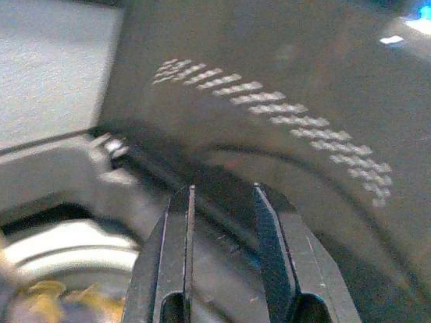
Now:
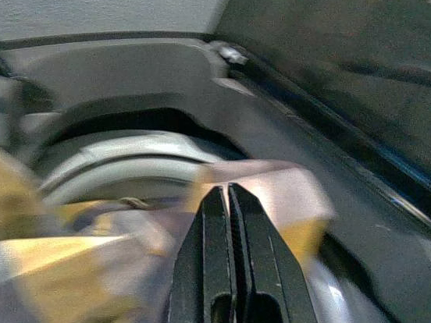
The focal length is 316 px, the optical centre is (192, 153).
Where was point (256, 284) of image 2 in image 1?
on the gripper
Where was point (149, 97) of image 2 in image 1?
[40, 200]
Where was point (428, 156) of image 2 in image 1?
hidden
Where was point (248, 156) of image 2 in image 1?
[144, 238]
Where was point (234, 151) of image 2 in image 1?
[133, 234]
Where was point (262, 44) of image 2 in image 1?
[140, 134]
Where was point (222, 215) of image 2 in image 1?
on the gripper
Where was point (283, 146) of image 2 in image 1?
hidden
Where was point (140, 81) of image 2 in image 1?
[26, 189]
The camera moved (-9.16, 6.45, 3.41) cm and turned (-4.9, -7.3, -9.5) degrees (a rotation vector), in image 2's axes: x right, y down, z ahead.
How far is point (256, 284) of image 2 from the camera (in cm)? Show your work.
Match in image 1: it moves with the camera, so can't triangulate
Depth by eye ~ 6.8 cm
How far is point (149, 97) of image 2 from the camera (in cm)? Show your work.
Match in image 1: (40, 200)
Lens distortion: small
Without the rotation = (40, 200) rotated by (4.9, 7.3, 9.5) degrees = (84, 150)
Disparity in x = 84 - 149 = -65 px
Pixels from centre = 84 - 192 = -108 px
Depth = (focal length * move right - pixels from centre * move ahead) / disparity = (316 * (-9.16) - (-108) * 3.41) / (-65) = (-2894.56 - (-368.28)) / (-65) = -2526.28 / (-65) = 38.9 cm
